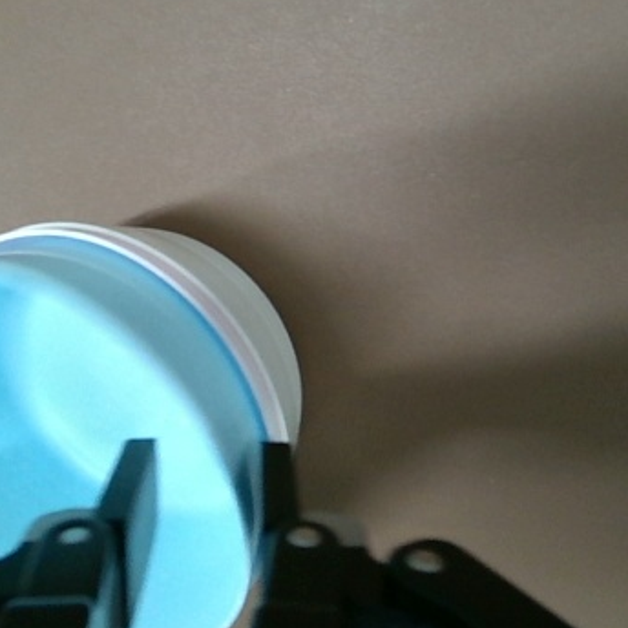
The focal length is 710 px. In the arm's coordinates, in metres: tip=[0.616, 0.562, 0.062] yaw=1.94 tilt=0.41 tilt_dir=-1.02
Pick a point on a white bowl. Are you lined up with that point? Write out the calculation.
White bowl: pixel (247, 316)
Going straight down, the gripper lands at: (294, 388)
Gap right in the picture ≈ -0.003 m
Gap up in the picture ≈ 0.030 m
Picture right, in the arm's axes = (cos(yaw), sin(yaw)) = (cos(1.94), sin(1.94)) = (-0.361, 0.933)
Picture up, in the arm's axes = (-sin(yaw), cos(yaw)) = (-0.933, -0.361)
Move = gap right × picture right + gap up × picture up = -0.003 × (-0.361, 0.933) + 0.030 × (-0.933, -0.361) = (-0.027, -0.014) m
New position = tip + move = (0.616, 0.562) + (-0.027, -0.014) = (0.589, 0.548) m
Distance to move = √((-0.027)² + (-0.014)²) = 0.030 m
Lined up (within 0.02 m)? 0.030 ≥ 0.02, so no
